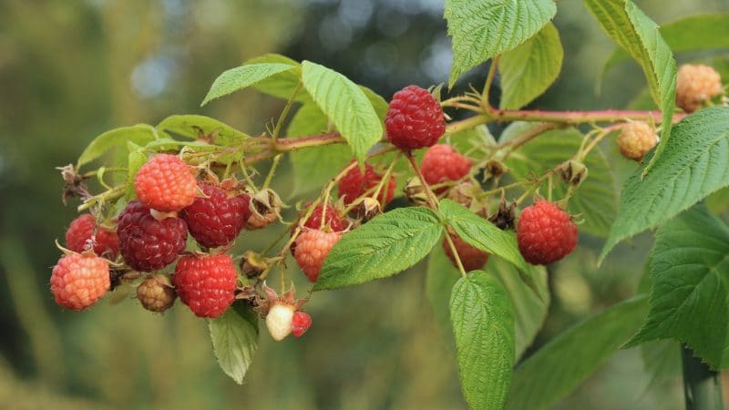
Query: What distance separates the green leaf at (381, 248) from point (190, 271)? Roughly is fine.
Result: Approximately 6 centimeters
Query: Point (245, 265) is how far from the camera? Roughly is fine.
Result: Approximately 35 centimeters
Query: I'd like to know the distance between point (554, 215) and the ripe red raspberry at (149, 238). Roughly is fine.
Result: Approximately 12 centimeters
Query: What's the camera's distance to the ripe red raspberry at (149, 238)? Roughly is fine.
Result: Approximately 32 centimeters
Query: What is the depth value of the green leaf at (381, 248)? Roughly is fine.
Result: Approximately 31 centimeters
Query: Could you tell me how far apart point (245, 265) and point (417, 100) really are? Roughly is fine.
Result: Approximately 7 centimeters
